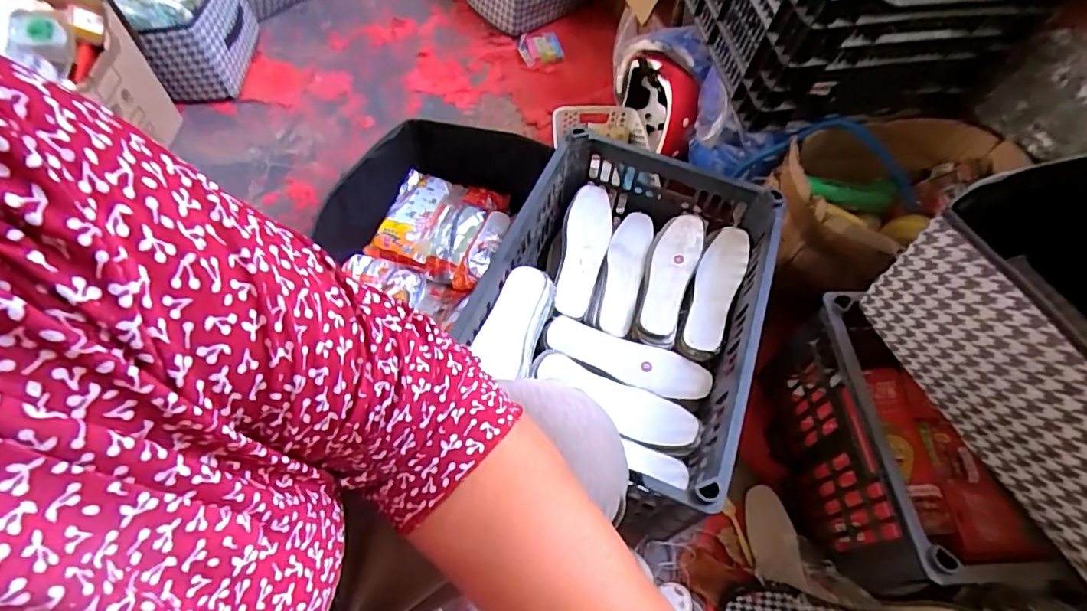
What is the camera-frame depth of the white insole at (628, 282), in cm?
82.1
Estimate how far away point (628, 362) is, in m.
0.73
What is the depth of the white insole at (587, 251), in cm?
81.8
